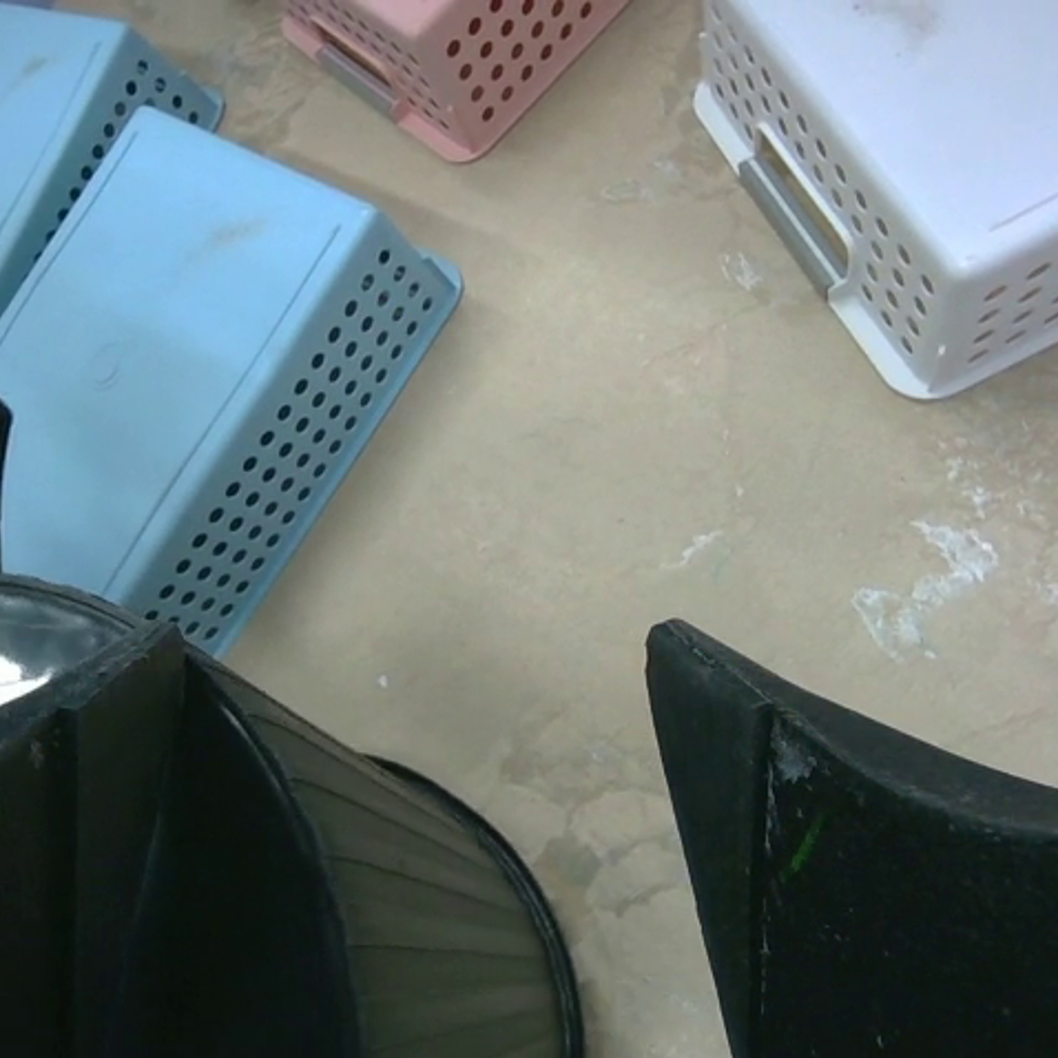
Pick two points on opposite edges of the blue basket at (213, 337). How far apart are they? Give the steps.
Actual size ≈ 20.8 cm
Opposite edges: (28, 283), (338, 484)
Apparent size = √((338 − 28)² + (484 − 283)²) = 369 px
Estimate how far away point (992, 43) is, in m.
0.302
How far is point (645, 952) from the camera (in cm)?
35.5
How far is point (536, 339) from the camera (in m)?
0.443
